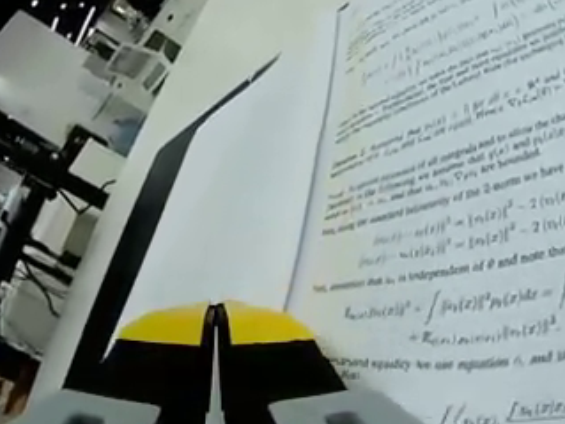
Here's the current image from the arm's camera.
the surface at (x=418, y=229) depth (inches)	4.5
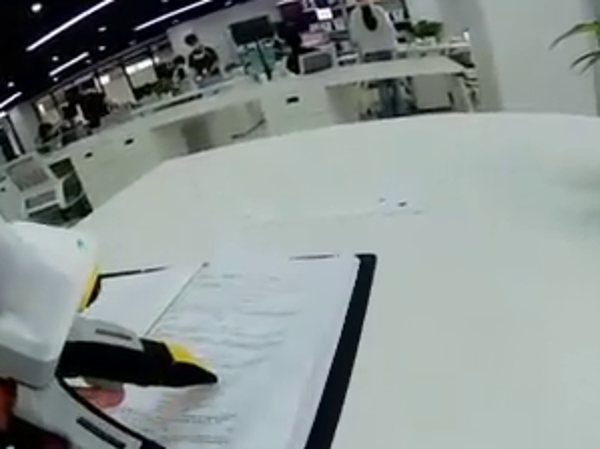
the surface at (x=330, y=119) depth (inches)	95.5
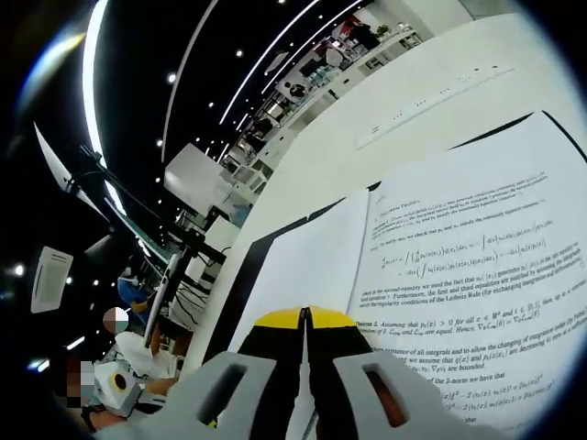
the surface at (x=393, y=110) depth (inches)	10.7
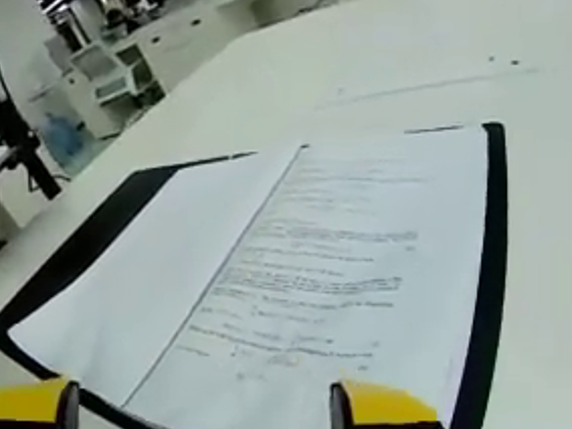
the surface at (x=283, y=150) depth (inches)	17.4
